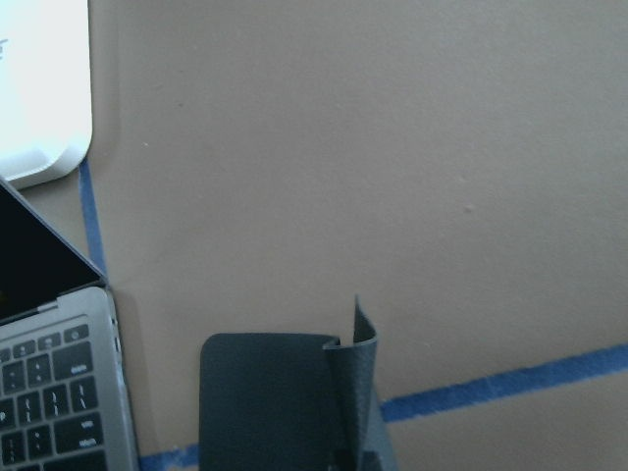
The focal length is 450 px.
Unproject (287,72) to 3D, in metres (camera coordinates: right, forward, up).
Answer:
(-0.015, 0.245, 0.087)

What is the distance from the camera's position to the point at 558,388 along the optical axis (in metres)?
0.184

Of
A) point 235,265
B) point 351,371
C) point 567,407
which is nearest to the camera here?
point 351,371

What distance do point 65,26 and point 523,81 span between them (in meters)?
0.261

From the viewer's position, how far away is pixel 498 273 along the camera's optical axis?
0.198 m

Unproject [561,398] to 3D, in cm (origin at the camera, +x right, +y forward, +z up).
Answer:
(10.0, 18.3, -6.7)

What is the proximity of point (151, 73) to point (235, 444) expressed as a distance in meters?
0.214

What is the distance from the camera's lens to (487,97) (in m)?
0.211

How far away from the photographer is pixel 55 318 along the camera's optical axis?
0.253m

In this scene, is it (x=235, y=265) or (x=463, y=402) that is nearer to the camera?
(x=463, y=402)

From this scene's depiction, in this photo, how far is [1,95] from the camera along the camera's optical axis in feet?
0.919

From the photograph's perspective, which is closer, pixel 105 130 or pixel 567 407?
pixel 567 407

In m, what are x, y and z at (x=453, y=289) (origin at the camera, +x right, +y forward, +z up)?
(0.062, 0.202, -0.025)

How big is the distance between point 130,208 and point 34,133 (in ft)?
0.249

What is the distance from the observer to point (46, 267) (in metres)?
0.242

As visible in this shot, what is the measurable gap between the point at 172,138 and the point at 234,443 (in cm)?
16.6

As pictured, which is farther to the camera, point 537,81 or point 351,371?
point 537,81

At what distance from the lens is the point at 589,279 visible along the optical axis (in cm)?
18.7

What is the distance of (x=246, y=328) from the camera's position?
0.228m

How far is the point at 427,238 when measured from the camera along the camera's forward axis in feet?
0.685

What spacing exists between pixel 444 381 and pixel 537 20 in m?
0.171

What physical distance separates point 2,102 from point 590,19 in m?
0.327

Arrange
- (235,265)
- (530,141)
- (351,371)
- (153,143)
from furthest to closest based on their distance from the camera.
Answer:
(153,143)
(235,265)
(530,141)
(351,371)
